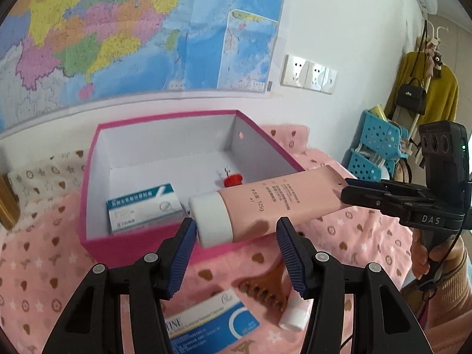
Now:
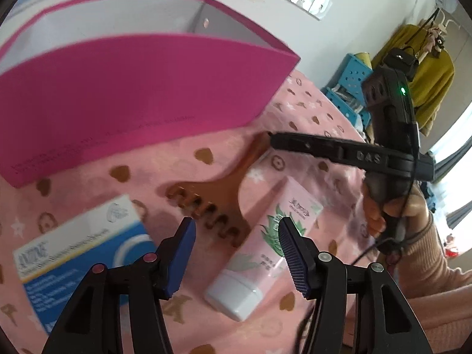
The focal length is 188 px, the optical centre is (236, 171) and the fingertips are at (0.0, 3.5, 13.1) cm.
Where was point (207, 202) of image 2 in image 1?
[263, 288]
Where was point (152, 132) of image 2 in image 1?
[221, 245]
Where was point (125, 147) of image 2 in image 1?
[207, 258]
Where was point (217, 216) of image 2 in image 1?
[270, 296]
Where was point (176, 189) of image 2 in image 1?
[244, 284]
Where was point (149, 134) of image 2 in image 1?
[220, 247]
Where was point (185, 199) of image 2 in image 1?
[250, 289]
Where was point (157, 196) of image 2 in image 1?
[232, 287]
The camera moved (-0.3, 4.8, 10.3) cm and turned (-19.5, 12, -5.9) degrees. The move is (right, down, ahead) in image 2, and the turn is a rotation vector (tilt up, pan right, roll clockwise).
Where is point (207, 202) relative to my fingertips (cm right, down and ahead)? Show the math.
Same point in image 1: (263, 288)
Lens distortion: too large to triangulate
Depth by eye ~ 13.9 cm
Right of the camera = (x - centre x) * depth / focal length = (207 - 236) * 13.9 / 188 = -2.1 cm
Down from the camera = (y - centre y) * depth / focal length = (202 - 171) * 13.9 / 188 = 2.3 cm
Offset = (right, down, depth) - fingertips = (-2.1, 2.3, 13.9) - (0.0, 3.5, 13.1) = (-2.1, -1.2, 0.8) cm
Between the fingers? maybe
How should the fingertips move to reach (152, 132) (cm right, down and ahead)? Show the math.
Same point in image 1: (221, 245)
Lens distortion: too large to triangulate
Depth by eye ~ 14.3 cm
Right of the camera ~ -7.1 cm
Down from the camera ~ -3.3 cm
Offset = (right, down, depth) - fingertips = (-7.1, -3.3, 14.3) - (0.0, 3.5, 13.1) = (-7.1, -6.8, 1.2) cm
Between the fingers? no
